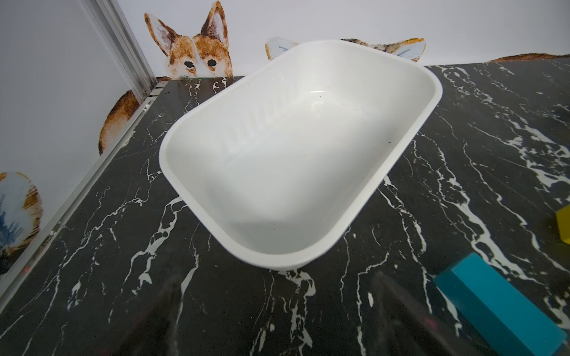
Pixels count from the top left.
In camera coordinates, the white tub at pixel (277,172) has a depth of 0.219 m.
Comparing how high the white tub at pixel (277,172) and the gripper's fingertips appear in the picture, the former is higher.
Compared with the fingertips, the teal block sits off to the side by 0.120 m right.
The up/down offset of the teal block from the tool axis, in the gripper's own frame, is 0.026 m down.
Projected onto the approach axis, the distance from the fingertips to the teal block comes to 0.005 m.
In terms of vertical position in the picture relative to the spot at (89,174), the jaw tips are further down.
